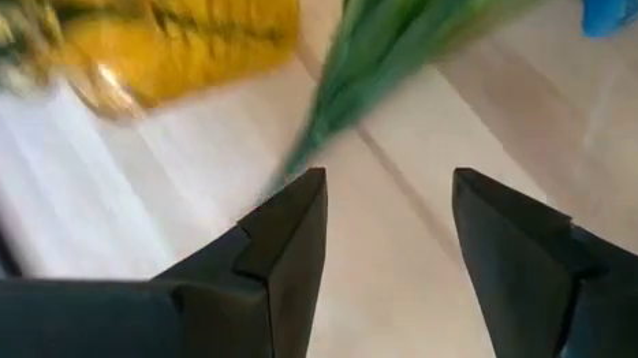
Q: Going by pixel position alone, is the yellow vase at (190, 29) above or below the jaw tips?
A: Above
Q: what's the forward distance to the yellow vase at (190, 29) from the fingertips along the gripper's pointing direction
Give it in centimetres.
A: Approx. 4.9 cm
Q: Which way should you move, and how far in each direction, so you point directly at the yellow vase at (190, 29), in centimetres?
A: Left 6.4 cm, up 3.3 cm
